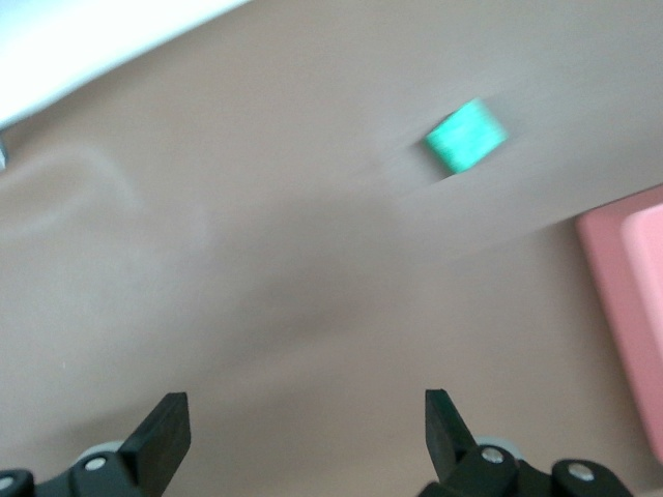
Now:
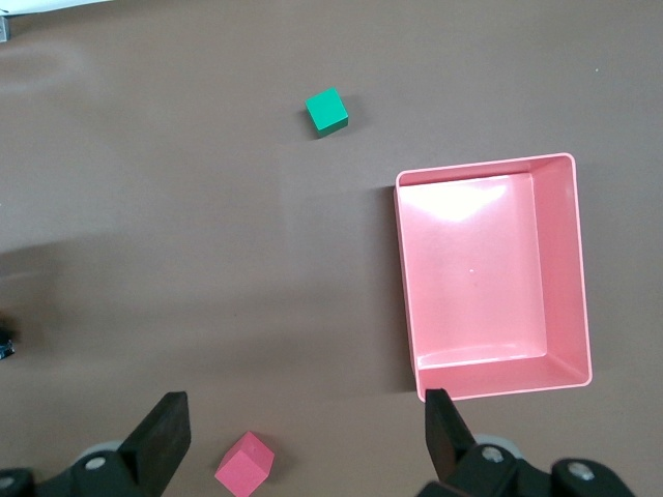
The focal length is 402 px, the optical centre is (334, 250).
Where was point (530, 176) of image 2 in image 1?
out of view
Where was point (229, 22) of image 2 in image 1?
[279, 44]
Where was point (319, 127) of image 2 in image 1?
[461, 166]
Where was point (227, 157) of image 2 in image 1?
[328, 236]
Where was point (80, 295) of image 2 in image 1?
[192, 450]
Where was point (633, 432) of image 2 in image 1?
out of view
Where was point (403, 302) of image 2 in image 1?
[626, 371]
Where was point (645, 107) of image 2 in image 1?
out of view
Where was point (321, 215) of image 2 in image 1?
[481, 281]
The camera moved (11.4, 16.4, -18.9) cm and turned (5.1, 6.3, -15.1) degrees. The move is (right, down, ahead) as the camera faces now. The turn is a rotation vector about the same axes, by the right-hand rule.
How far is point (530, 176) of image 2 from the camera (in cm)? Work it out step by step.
In image 1: out of view, so can't triangulate
Depth ≈ 62.7 cm
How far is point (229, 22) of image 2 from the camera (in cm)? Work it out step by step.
In image 1: (279, 44)
Lens distortion: small
Corrected for the turn = (279, 44) rotated by (-5.1, -6.3, 15.1) degrees = (287, 72)
Shift in x = 287 - 229 = 58 px
Pixels from centre = 287 - 334 = -47 px
Depth = (focal length · move right - pixels from centre · move ahead) / shift = (402 · 11.4 - (-47) · (-18.9)) / 58 = (4582.8 - 888.3) / 58 = 3694.5 / 58 = 63.7 cm
